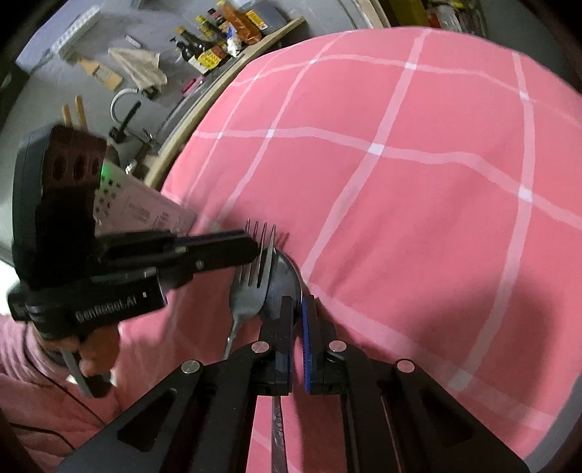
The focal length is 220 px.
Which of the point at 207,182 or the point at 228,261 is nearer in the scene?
the point at 228,261

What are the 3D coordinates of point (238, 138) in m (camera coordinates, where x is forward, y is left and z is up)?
(0.223, 0.060, 0.119)

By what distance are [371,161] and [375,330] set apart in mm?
99

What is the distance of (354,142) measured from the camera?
138 mm

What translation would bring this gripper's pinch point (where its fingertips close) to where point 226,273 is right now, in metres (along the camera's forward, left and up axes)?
(0.038, 0.052, 0.015)

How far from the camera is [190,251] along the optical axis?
118 millimetres

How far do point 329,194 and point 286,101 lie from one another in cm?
12.5

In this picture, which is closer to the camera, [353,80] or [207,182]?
[353,80]

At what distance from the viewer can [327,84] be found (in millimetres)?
163

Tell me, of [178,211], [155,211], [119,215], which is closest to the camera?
[119,215]

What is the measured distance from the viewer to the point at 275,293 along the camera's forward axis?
129mm

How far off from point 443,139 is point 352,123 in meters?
0.068

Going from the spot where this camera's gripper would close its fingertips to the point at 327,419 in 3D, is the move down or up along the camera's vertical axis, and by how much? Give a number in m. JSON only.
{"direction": "down", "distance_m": 0.052}

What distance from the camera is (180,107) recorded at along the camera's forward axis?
2.319 ft

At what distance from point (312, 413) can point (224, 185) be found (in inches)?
7.94

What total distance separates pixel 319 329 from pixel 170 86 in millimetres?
1109

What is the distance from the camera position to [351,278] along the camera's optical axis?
11.1cm

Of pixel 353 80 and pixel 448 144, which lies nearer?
pixel 448 144

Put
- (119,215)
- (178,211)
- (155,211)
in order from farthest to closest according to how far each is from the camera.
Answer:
(178,211)
(155,211)
(119,215)

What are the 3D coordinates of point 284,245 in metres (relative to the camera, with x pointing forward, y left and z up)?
(0.143, 0.005, 0.000)

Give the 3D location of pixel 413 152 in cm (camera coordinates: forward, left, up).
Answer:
(11.2, -7.3, 5.6)

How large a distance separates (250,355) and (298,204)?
0.337 feet

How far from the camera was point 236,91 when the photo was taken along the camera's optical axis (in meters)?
0.270

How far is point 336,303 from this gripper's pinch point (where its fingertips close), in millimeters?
29

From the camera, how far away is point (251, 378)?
6.2 cm

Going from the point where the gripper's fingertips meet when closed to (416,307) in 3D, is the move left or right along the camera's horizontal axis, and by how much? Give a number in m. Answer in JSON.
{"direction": "right", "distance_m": 0.055}

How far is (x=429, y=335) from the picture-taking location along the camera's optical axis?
0.258 ft
